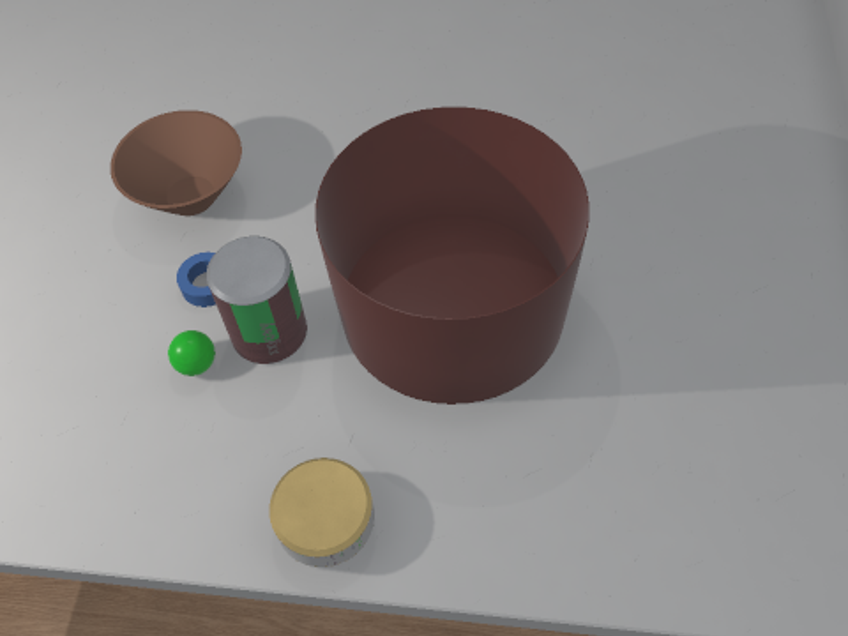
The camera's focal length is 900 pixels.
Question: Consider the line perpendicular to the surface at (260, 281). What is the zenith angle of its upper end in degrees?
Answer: 1

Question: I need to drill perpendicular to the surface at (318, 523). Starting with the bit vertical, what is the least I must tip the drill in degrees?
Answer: 0

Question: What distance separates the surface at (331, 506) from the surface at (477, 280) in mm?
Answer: 279

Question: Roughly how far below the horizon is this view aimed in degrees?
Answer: 57

